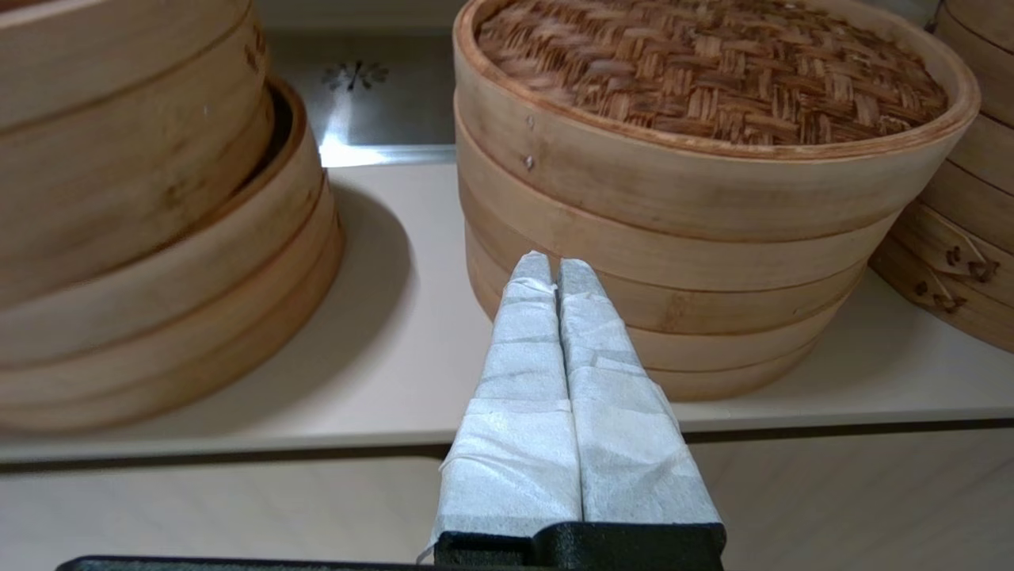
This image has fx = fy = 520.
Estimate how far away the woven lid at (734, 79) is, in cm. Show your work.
Real size ≈ 22.4 cm
Edge pixels: (508, 79), (934, 79)
Size in pixels = 934 - 508 = 426 px
Depth = focal length · real size / size in pixels = 520 · 22.4 / 426 = 27.3 cm
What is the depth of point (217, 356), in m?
0.303
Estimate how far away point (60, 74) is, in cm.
19.0
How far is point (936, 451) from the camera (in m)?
0.347
